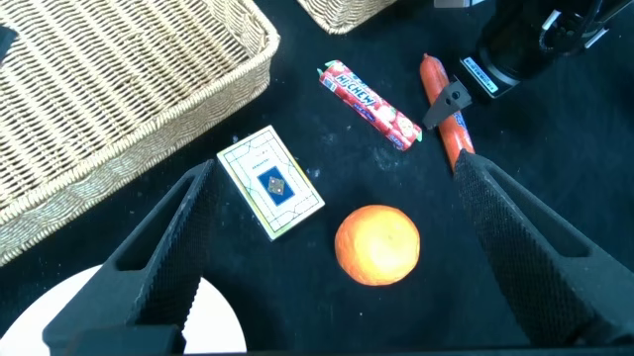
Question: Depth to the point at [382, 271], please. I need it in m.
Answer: ~0.254 metres

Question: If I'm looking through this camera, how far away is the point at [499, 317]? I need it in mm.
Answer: ~328 millimetres

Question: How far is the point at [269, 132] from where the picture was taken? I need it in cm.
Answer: ~31.1 centimetres

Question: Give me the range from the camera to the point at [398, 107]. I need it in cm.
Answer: ~37.4 centimetres

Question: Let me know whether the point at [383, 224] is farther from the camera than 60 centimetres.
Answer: no

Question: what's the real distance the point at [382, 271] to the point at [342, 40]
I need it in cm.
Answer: ~27.4 centimetres

